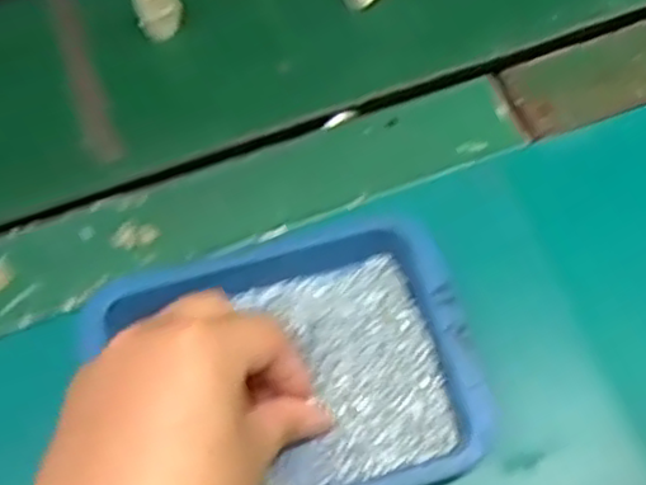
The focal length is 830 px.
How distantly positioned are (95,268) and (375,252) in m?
0.129

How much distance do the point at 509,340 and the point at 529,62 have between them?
156 mm

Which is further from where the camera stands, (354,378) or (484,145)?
(484,145)

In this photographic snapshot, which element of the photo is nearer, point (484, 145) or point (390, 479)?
point (390, 479)

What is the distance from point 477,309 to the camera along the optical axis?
1.276ft

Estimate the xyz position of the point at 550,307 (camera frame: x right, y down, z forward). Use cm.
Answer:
(11.1, 3.2, 39.4)

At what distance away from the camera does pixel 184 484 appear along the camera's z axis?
26.0 cm

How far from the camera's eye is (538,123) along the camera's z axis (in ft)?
1.373

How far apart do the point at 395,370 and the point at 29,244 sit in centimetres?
18.0

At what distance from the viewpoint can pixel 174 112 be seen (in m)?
0.458

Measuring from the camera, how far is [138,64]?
0.466 meters

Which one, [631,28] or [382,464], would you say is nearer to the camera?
[382,464]

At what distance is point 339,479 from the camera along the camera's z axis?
344mm

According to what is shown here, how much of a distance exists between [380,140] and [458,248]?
0.237ft

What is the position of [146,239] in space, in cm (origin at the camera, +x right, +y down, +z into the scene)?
(-8.3, -0.1, 40.1)

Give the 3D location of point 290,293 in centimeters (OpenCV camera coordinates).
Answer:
(-1.5, 2.4, 38.3)

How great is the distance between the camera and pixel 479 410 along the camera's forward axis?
1.102ft

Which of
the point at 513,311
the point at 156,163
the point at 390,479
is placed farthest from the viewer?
the point at 156,163

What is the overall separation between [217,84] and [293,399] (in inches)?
8.22

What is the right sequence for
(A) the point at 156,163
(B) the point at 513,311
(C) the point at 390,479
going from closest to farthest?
(C) the point at 390,479 < (B) the point at 513,311 < (A) the point at 156,163

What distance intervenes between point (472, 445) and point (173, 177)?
199 millimetres

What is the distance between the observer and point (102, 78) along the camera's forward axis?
1.499 ft

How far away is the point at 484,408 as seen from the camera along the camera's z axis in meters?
0.337
